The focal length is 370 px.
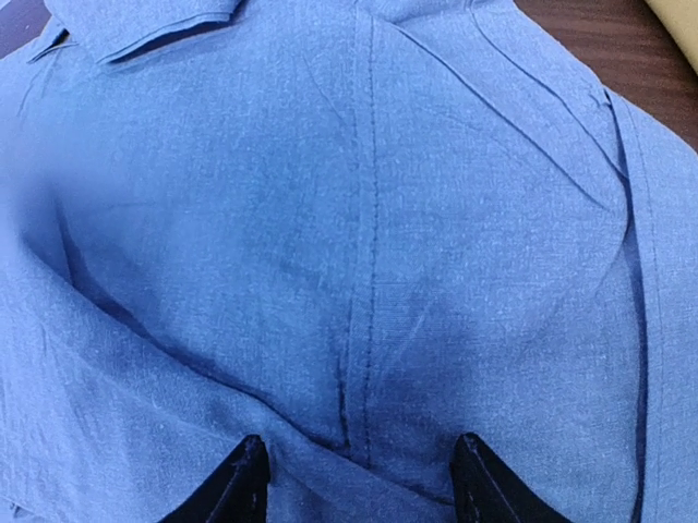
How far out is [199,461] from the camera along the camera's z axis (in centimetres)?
10.4

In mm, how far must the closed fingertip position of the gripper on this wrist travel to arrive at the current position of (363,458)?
12

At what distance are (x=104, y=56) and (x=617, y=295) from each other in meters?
0.279

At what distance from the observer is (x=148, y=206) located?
13.6 centimetres

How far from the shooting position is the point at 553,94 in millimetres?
123

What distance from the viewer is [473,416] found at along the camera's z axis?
0.323 feet

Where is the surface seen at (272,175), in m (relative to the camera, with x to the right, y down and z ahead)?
(-0.030, -0.030, 0.130)

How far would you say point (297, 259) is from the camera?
120mm

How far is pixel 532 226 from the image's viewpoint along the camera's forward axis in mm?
110

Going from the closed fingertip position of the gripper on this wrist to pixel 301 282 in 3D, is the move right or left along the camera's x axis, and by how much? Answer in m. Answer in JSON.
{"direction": "left", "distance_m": 0.019}

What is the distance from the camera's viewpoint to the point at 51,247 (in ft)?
0.442

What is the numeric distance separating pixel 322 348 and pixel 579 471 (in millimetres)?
93

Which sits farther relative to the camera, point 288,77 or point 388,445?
point 288,77

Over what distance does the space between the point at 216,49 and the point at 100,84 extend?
0.265 ft

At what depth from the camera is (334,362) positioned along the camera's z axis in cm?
11.0

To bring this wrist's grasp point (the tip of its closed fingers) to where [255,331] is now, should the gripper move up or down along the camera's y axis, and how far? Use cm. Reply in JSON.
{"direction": "up", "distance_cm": 3.1}

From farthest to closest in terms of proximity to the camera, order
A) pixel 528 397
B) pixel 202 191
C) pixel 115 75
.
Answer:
pixel 115 75, pixel 202 191, pixel 528 397

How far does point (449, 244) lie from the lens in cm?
11.4

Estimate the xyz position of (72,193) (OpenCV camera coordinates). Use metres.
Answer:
(-0.141, -0.033, 0.145)

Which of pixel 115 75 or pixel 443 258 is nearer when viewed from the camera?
pixel 443 258

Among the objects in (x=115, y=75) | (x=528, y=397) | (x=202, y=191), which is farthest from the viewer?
(x=115, y=75)

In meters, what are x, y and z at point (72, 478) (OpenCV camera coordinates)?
(-0.121, 0.095, 0.107)

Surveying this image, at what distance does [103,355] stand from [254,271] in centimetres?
7.0

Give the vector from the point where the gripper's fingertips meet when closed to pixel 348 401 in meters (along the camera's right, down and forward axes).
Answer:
(-0.003, -0.012, 0.014)

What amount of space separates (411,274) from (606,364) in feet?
0.239

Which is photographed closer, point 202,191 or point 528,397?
point 528,397

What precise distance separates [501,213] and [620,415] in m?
0.080
